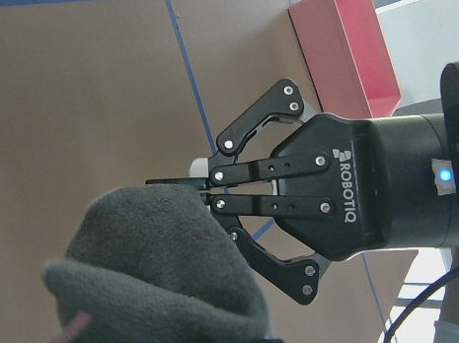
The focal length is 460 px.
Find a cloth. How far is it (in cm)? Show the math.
Location: (161, 280)
Endpoints: (43, 269), (250, 269)
Size in the image = 250 - 43 = 207 px
Physical size ~ 8.2 cm
Depth = focal length * physical size / size in the image = 460 * 8.2 / 207 = 18.2 cm
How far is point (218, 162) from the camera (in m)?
0.25
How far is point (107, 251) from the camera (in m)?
0.20
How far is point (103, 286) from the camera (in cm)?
17.1
